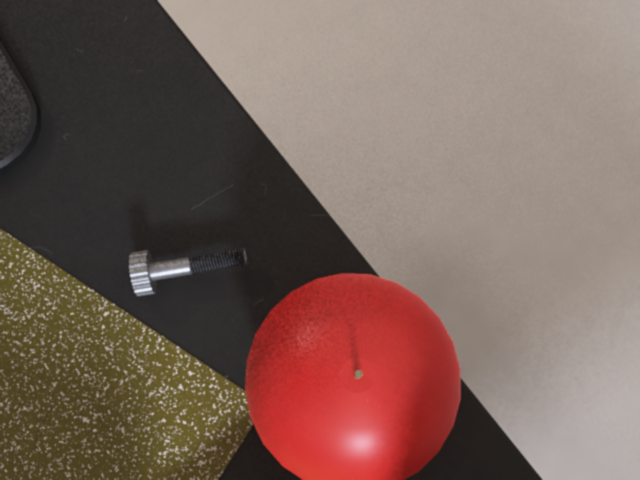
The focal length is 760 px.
Compute the depth of the spot at pixel <470, 410> in camera coordinates. (Unit: millimeters) Roughly is fine.
328 millimetres
Depth ordering question: the spot at pixel <597, 2> in front of the bolt @ <176, 267> relative to the camera? Answer yes or no.
no
At what distance from the camera does the spot at pixel <233, 166> appear in millimeters? Roughly is fine.
352 millimetres
Find the real distance, not the image one, between the spot at pixel <621, 332> and the bolt @ <176, 267>. (Unit: millimeters) Roughly is fine.
1017 millimetres
Checking: how far is the spot at pixel <438, 236> from the spot at pixel <375, 441> in millimeters? Roughly is fine.
980 millimetres
What is the distance between the camera and the spot at pixel <630, 48> in millimeters? Roughly is fine.
1292 millimetres
how far is the spot at pixel <233, 166> from the spot at pixel <630, 48> in real life
(Unit: millimeters) Roughly is fine.
1136 millimetres
